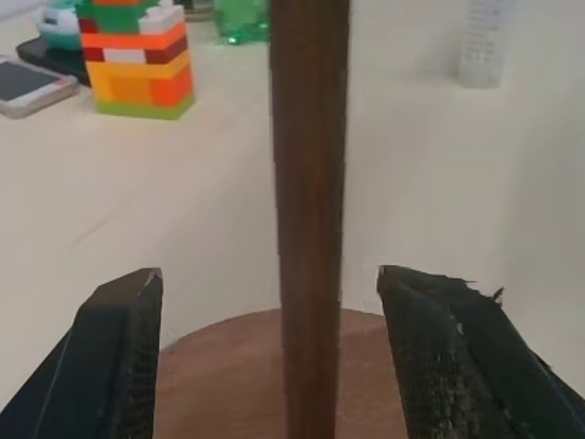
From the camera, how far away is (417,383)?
8.5 cm

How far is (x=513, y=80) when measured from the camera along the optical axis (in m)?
0.40

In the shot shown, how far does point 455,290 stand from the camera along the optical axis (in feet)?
0.28

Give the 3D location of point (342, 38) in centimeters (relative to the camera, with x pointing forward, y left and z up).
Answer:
(7.4, -0.6, 2.3)

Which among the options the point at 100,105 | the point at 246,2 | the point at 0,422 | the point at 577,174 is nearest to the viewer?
the point at 0,422

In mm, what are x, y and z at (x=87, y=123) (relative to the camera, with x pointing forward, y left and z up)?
(381, 140, 66)

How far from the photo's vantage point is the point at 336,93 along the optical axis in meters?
0.08

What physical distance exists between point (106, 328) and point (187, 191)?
9.18 inches

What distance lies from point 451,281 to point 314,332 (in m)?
0.03

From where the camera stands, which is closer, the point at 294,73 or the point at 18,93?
the point at 294,73

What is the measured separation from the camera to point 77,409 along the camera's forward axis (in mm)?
59

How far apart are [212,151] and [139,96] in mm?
77

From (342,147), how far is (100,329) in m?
0.04

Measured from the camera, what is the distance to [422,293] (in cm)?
8.4

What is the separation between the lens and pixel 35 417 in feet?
0.20

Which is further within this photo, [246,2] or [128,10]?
[246,2]

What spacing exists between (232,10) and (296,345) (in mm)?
433

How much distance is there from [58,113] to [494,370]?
392mm

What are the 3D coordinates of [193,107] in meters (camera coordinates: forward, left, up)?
(0.389, 0.068, 0.076)

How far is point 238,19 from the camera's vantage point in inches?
19.09

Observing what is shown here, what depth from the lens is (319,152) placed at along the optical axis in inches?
3.10

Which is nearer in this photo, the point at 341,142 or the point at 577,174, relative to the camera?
the point at 341,142

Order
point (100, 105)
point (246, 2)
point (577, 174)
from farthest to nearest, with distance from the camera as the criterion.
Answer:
1. point (246, 2)
2. point (100, 105)
3. point (577, 174)
